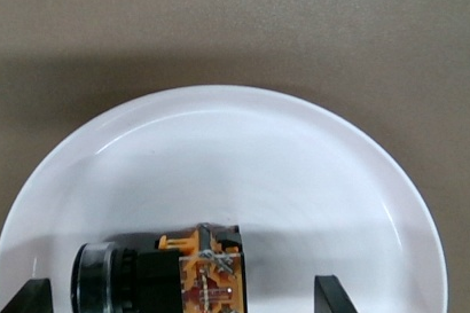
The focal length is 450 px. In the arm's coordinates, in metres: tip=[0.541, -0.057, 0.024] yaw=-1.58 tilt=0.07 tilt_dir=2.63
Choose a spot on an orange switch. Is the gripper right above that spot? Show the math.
Orange switch: pixel (170, 289)
Where the gripper would land: (183, 280)
Gap right in the image ≈ -0.005 m
Gap up in the image ≈ -0.003 m
Image right, in the arm's axes = (cos(yaw), sin(yaw)) = (cos(-1.58), sin(-1.58)) = (-0.009, -1.000)
Image up, in the arm's axes = (-sin(yaw), cos(yaw)) = (1.000, -0.009)
Move = gap right × image right + gap up × image up = -0.005 × (-0.009, -1.000) + (-0.003) × (1.000, -0.009) = (-0.003, 0.005) m
Goal = tip + move = (0.541, -0.057) + (-0.003, 0.005) = (0.538, -0.052) m
Length of the move = √((-0.003)² + 0.005²) = 0.006 m
Lined up (within 0.02 m)? 0.006 < 0.02, so yes
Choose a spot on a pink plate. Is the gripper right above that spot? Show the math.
Pink plate: pixel (243, 156)
Where the gripper would land: (183, 280)
Gap right in the image ≈ 0.024 m
Gap up in the image ≈ 0.041 m
Image right, in the arm's axes = (cos(yaw), sin(yaw)) = (cos(-1.58), sin(-1.58)) = (-0.009, -1.000)
Image up, in the arm's axes = (-sin(yaw), cos(yaw)) = (1.000, -0.009)
Move = gap right × image right + gap up × image up = 0.024 × (-0.009, -1.000) + 0.041 × (1.000, -0.009) = (0.041, -0.024) m
Goal = tip + move = (0.541, -0.057) + (0.041, -0.024) = (0.582, -0.081) m
Length of the move = √(0.041² + (-0.024)²) = 0.048 m
Lined up (within 0.02 m)? 0.048 ≥ 0.02, so no
